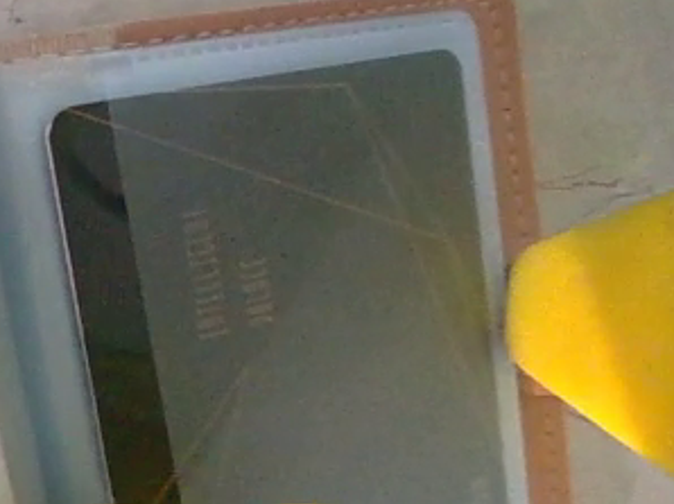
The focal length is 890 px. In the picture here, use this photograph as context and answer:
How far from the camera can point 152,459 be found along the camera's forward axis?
9.5cm

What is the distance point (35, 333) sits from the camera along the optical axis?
87 millimetres

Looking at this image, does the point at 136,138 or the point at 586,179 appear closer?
the point at 136,138

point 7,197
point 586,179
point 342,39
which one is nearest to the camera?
point 7,197

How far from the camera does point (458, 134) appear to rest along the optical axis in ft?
0.376

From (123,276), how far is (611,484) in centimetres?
9.4

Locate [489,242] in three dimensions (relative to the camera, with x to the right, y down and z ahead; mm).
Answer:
(19, -1, 120)

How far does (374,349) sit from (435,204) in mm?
20

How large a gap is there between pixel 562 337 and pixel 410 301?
0.059 feet

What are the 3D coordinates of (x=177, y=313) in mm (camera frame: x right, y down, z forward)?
(-17, 7, 95)

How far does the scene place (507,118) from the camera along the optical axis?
129mm

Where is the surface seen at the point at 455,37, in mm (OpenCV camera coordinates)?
(15, -27, 114)

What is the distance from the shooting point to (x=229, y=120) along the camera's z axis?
0.317 feet

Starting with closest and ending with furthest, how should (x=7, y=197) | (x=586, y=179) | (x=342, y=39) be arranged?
(x=7, y=197) < (x=342, y=39) < (x=586, y=179)

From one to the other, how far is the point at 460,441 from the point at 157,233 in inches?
2.01

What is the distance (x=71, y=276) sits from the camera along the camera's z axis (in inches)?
3.47

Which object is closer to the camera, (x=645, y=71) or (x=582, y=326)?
(x=582, y=326)

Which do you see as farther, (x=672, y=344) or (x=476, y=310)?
(x=476, y=310)

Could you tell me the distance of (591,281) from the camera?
0.107 m

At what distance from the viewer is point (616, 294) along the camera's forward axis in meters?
0.103

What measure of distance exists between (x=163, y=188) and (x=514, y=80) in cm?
6.0

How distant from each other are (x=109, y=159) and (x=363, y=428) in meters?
0.046

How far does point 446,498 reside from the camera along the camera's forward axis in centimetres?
11.9
